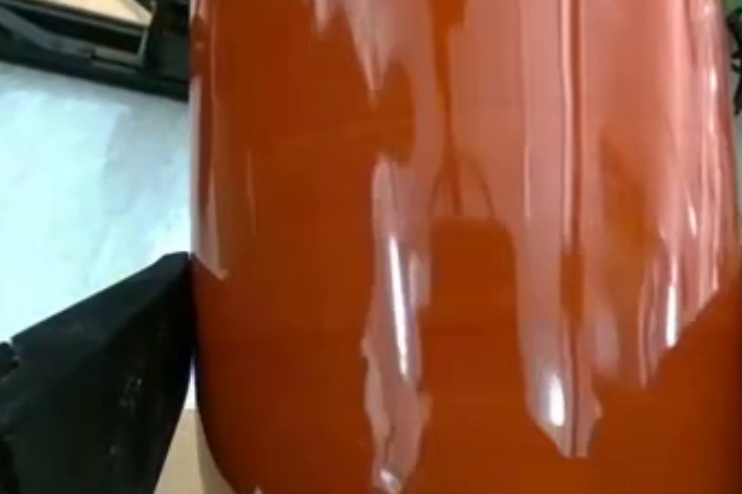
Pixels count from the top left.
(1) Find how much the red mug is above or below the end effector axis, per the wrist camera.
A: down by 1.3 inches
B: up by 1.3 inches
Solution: B
